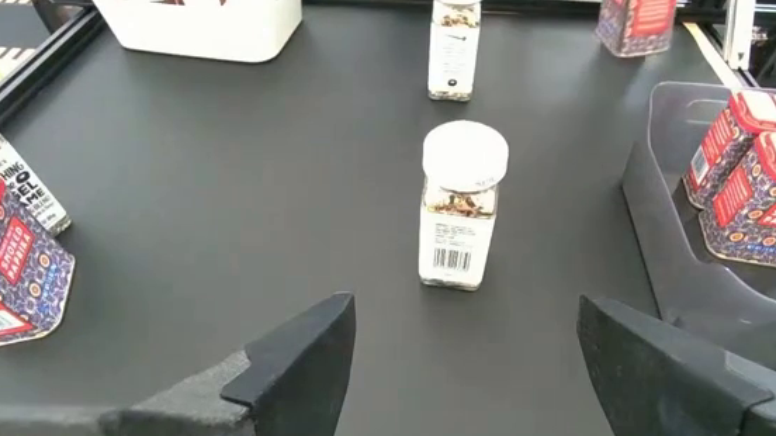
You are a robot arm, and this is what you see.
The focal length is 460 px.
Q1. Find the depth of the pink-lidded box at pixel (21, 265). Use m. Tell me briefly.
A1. Approximately 0.262 m.

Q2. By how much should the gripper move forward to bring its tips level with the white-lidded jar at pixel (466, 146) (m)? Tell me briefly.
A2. I'd say 0.150 m.

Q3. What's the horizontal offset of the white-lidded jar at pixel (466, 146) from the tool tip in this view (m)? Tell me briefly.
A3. Roughly 0.012 m right for the white-lidded jar at pixel (466, 146).

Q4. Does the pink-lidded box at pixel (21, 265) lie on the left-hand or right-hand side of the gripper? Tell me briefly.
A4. Left!

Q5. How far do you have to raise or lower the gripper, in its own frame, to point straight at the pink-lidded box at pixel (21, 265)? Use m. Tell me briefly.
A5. Move the gripper 0.047 m down.

